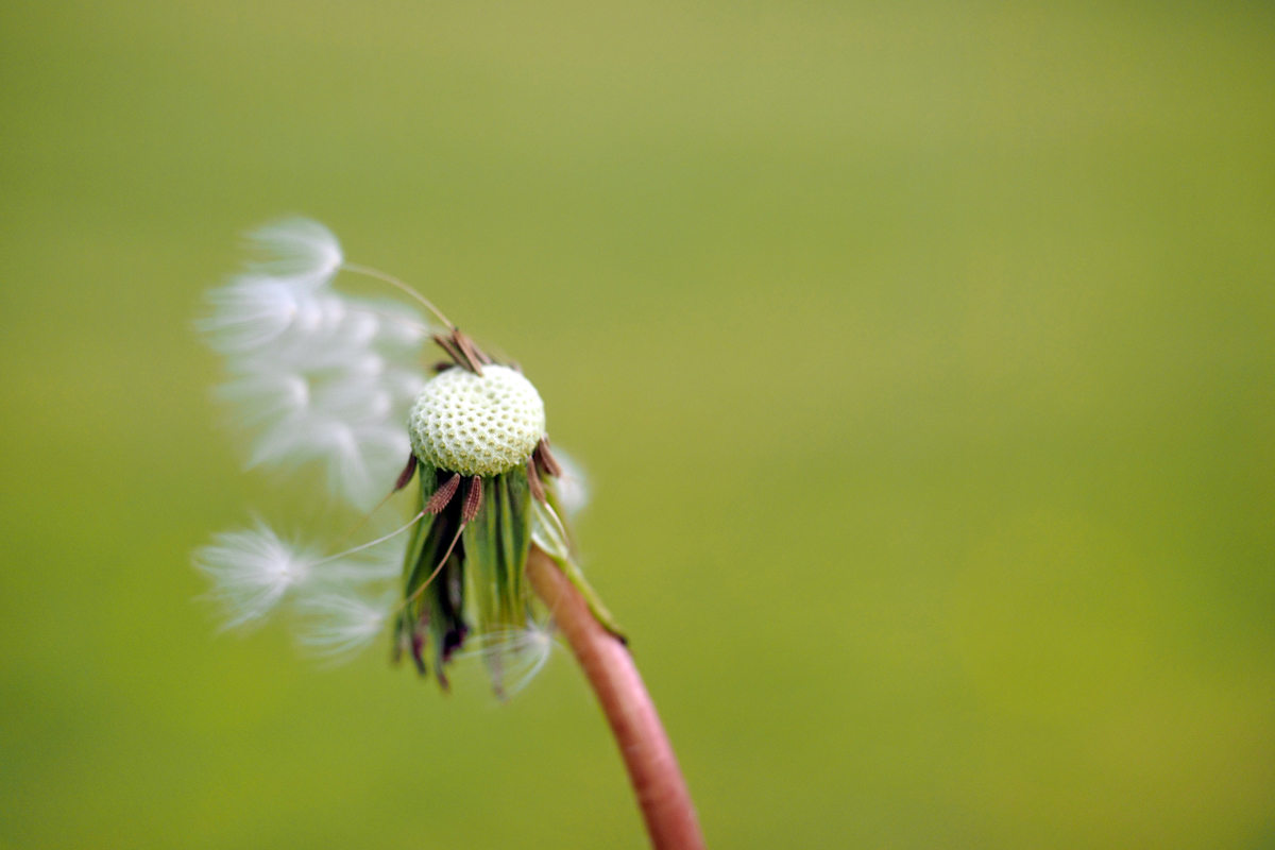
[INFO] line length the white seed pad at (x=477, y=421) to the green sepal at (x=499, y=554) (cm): 1.0
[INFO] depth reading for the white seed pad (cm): 6.3
